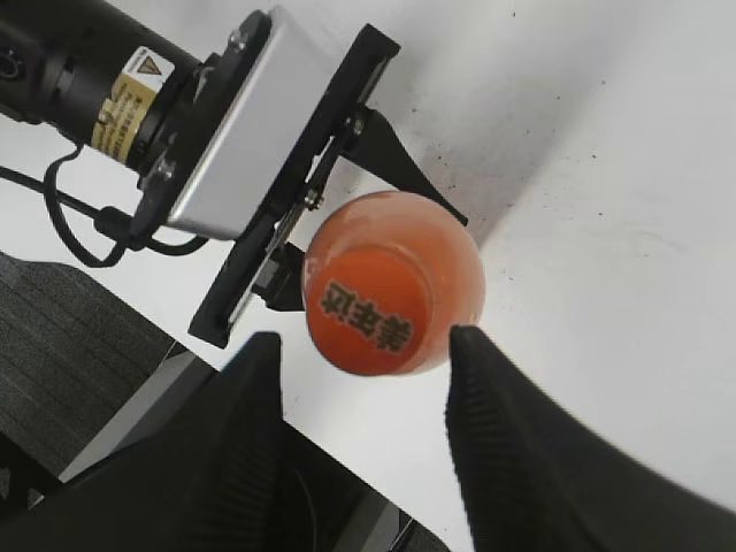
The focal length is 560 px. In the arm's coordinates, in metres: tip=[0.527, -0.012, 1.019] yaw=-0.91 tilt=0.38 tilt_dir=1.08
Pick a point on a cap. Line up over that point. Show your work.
Cap: at (370, 312)
Where the gripper would land: (367, 368)
Error right in the picture ~ 0.001 m
Error up in the picture ~ 0.013 m
Picture right, in the arm's axes = (cos(yaw), sin(yaw)) = (cos(-0.91), sin(-0.91)) = (0.614, -0.790)
Picture up, in the arm's axes = (-sin(yaw), cos(yaw)) = (0.790, 0.614)
Move = error right * picture right + error up * picture up = 0.001 * (0.614, -0.790) + 0.013 * (0.790, 0.614) = (0.011, 0.007) m
New position = tip + move = (0.527, -0.012) + (0.011, 0.007) = (0.538, -0.005) m
Length of the move = sqrt(0.011**2 + 0.007**2) = 0.013 m
Already lined up (within 0.02 m)? 0.013 < 0.02, so yes
